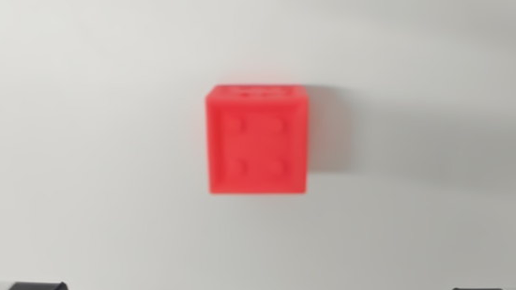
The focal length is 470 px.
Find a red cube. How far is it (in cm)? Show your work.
Pixel: (255, 122)
Edges: (207, 139), (307, 139)
Span in the image = 307 − 207 = 100 px
True span ≈ 5.3 cm
Distance = focal length × true span ÷ span in the image = 470 × 5.3 ÷ 100 = 24.9 cm
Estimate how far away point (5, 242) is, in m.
0.32
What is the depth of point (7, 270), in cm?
32.6
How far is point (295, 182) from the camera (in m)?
0.26
